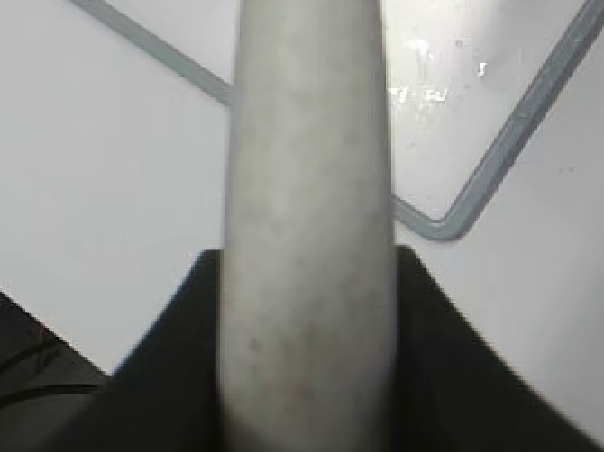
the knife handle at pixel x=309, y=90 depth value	8.9 centimeters.
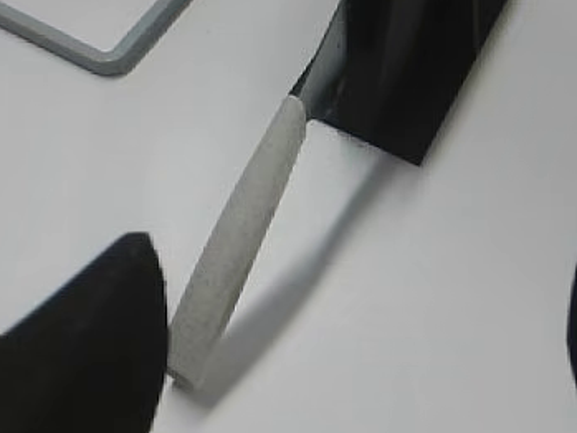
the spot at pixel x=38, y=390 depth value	8.4 centimeters.
